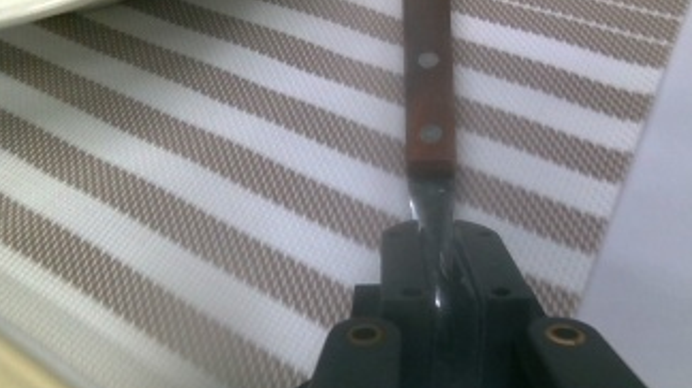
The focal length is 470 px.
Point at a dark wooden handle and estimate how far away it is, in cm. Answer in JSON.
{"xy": [428, 7], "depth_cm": 15.3}
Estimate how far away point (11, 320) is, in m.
0.116
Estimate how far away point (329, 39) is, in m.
0.152
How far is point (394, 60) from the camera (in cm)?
14.6
